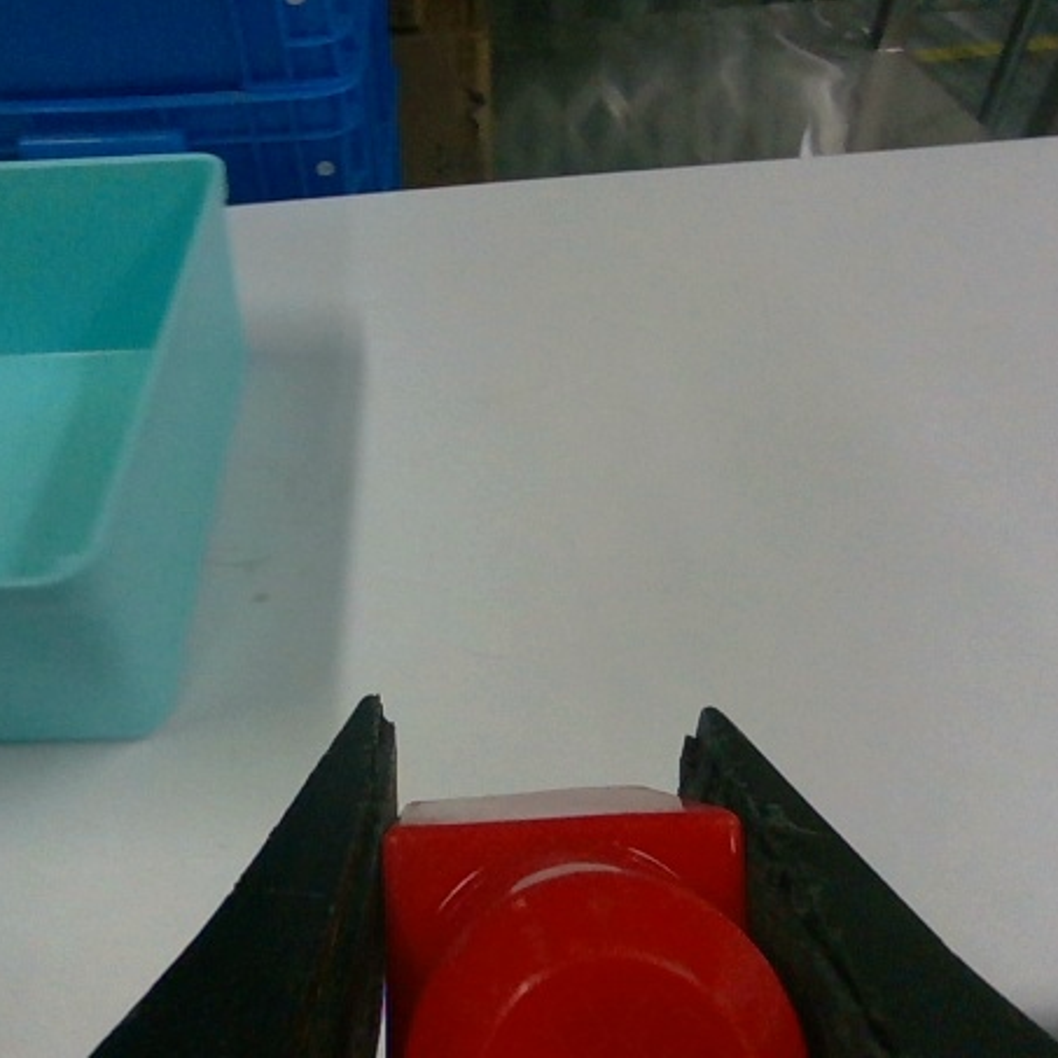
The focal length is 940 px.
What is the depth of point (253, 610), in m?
0.366
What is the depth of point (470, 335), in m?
0.480
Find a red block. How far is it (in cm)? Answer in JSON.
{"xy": [566, 923], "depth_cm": 6.5}
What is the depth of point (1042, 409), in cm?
44.0
